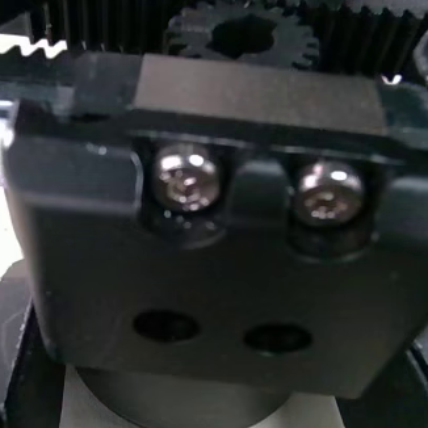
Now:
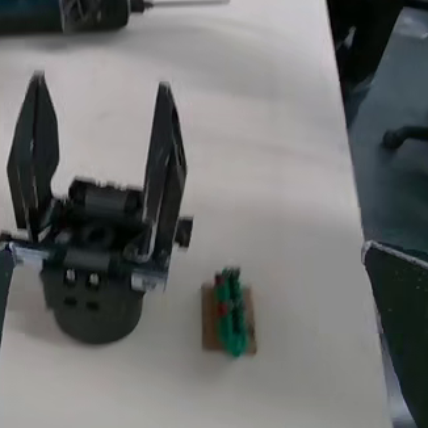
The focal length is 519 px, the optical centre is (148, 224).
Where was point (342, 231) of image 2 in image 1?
out of view
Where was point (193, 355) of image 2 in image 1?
out of view
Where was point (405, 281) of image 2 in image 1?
on the gripper
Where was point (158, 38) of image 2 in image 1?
out of view
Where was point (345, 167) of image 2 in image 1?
out of view
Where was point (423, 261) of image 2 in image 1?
on the gripper
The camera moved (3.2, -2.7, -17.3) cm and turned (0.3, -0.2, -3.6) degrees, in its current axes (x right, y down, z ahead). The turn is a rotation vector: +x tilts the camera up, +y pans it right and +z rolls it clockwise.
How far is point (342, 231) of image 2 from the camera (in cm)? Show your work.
Same point in image 1: out of view, so can't triangulate
Depth by eye ~ 31.9 cm
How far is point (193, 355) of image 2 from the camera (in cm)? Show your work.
Same point in image 1: out of view, so can't triangulate
Depth by eye ~ 26.0 cm
